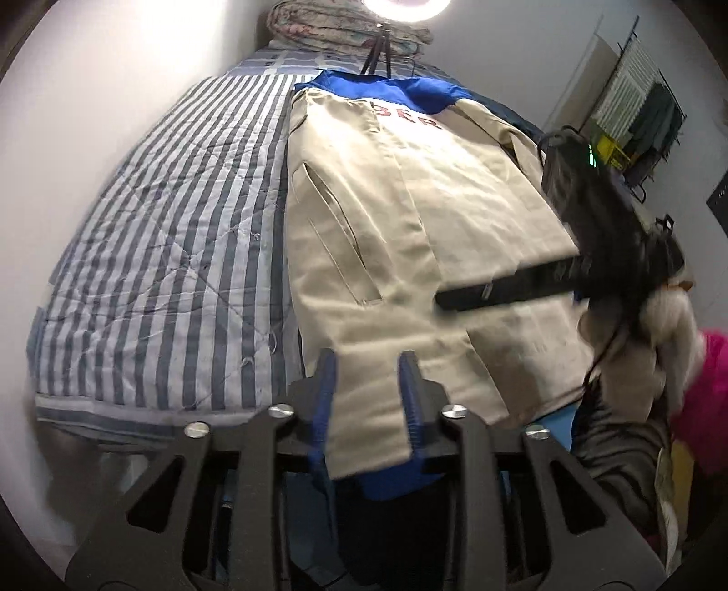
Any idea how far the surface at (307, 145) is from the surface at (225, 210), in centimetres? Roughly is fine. I'd say 12 cm.
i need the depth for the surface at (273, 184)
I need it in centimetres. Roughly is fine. That's 26 cm.
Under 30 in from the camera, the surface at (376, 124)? yep
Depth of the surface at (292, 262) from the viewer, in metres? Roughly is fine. Approximately 0.22 m.
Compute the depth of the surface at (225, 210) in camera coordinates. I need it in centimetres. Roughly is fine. The surface at (225, 210) sits about 23 cm away.
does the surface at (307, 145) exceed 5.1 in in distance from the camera yep
